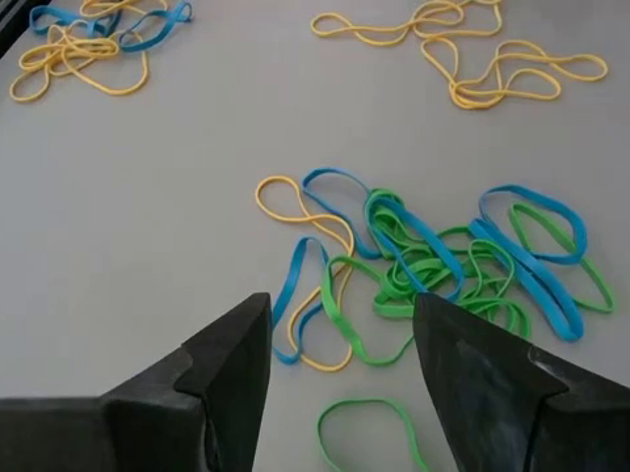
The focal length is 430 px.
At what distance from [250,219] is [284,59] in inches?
6.16

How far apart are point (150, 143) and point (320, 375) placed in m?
0.20

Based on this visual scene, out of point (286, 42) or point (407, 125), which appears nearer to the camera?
point (407, 125)

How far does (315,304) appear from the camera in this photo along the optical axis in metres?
0.24

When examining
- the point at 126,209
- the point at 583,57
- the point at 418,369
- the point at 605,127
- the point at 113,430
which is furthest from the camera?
the point at 583,57

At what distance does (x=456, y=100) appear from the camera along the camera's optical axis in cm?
31.9

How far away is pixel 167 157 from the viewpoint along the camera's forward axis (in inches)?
11.72

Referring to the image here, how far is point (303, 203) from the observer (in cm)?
27.7

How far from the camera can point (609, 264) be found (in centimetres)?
25.3

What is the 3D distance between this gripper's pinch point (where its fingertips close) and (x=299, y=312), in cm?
13.1

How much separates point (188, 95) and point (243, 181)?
0.325 feet

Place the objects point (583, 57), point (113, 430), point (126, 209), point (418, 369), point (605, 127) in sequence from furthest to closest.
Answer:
point (583, 57) → point (605, 127) → point (126, 209) → point (418, 369) → point (113, 430)

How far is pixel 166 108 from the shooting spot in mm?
323

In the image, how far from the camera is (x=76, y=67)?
34.5 cm

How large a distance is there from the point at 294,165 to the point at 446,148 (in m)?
0.11

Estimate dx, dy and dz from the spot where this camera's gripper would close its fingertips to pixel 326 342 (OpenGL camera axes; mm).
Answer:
(-1, -38, -121)

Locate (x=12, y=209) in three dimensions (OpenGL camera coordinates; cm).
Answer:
(-20.3, 1.8, -27.7)

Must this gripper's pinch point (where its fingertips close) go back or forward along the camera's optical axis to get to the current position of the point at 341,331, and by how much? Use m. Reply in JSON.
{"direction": "forward", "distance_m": 0.120}

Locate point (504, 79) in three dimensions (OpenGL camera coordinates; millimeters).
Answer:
(147, 122, -334)

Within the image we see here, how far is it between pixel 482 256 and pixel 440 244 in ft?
0.09

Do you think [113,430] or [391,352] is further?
[391,352]

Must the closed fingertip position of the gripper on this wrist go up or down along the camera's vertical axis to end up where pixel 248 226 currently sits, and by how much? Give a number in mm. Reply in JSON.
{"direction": "up", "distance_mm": 26}

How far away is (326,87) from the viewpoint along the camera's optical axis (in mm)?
331

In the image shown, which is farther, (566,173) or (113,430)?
(566,173)

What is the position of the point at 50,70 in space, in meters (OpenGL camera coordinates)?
(-0.220, 0.138, -0.344)

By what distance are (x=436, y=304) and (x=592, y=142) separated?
27.6 centimetres

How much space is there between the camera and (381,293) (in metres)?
0.24
